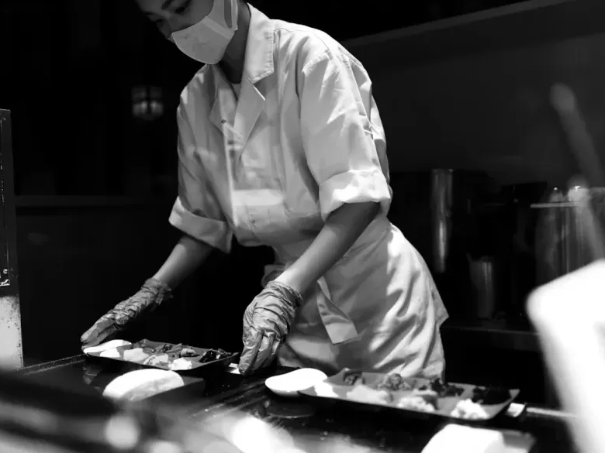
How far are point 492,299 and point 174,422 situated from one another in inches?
74.9

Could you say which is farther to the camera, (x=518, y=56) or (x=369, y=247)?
(x=518, y=56)

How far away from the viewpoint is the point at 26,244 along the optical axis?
1824mm

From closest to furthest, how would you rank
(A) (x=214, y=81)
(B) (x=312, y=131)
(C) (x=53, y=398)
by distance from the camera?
1. (C) (x=53, y=398)
2. (B) (x=312, y=131)
3. (A) (x=214, y=81)

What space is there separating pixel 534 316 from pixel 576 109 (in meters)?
0.82

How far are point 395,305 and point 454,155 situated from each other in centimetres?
125

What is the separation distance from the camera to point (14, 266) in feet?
3.85

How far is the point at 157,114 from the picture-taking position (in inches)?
96.9

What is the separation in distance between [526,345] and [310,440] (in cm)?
138

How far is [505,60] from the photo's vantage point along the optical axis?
94.2 inches

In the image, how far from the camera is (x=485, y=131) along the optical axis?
8.03ft

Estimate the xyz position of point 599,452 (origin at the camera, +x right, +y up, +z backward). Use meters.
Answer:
(0.33, -0.25, -0.68)

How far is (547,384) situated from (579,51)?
122 centimetres

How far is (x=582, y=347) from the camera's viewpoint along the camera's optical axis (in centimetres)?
188

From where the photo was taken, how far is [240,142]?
57.4 inches

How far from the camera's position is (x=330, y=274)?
1463mm

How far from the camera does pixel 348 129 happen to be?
1274 mm

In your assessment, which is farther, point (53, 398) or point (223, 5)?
point (223, 5)

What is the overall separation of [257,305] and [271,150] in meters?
0.40

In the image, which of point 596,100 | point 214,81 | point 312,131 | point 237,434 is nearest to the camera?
point 237,434

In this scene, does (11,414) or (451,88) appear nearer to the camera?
(11,414)

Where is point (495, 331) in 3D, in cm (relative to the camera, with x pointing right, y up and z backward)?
(62, -34, -194)

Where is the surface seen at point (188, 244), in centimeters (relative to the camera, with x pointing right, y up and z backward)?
(-33, -5, -171)
